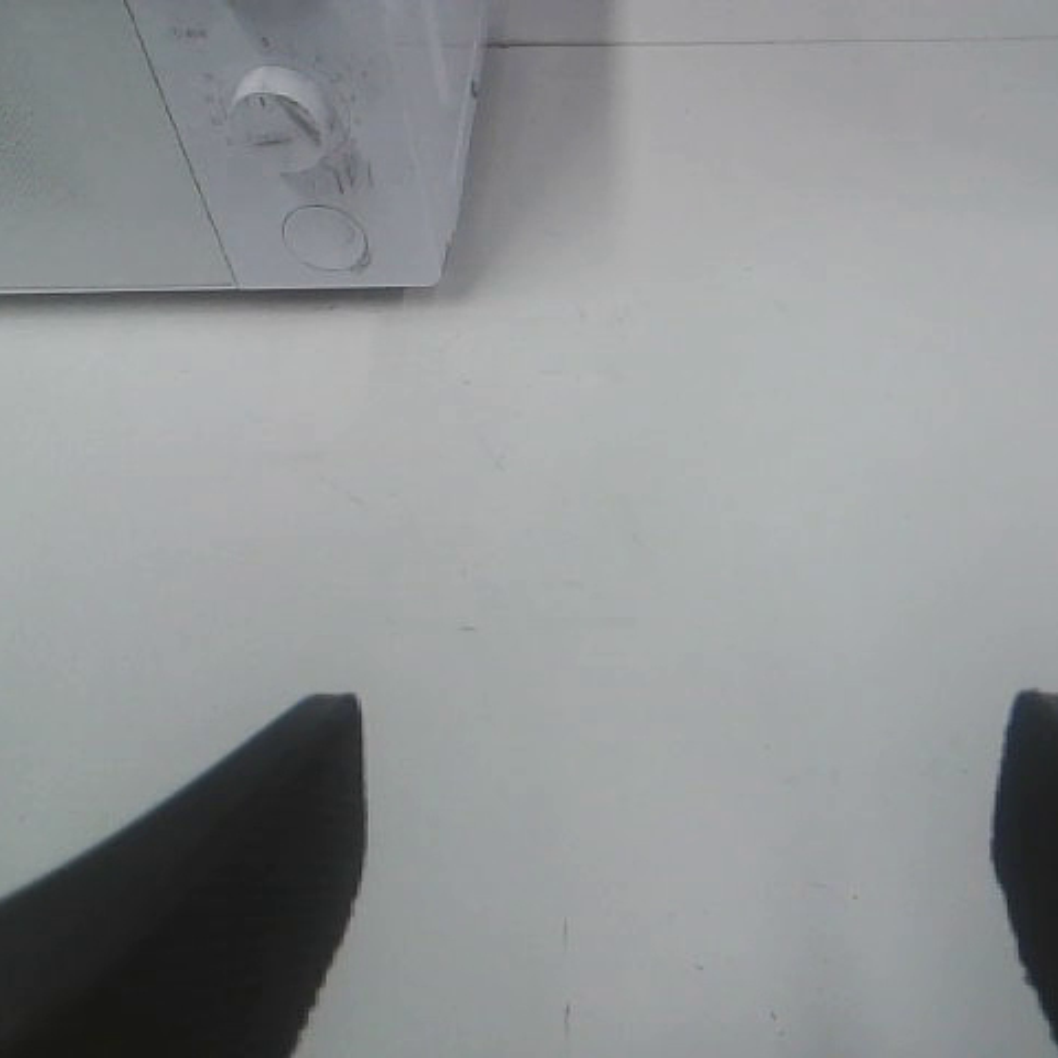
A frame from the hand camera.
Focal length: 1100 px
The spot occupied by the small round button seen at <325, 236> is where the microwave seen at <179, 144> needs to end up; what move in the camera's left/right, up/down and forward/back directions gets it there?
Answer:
1.8 inches to the right; 1.1 inches down; 1.5 inches forward
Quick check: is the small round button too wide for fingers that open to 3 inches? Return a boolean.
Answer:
false
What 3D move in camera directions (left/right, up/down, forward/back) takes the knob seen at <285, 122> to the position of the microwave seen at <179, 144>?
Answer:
2.0 inches to the left; 0.0 inches down; 1.0 inches forward
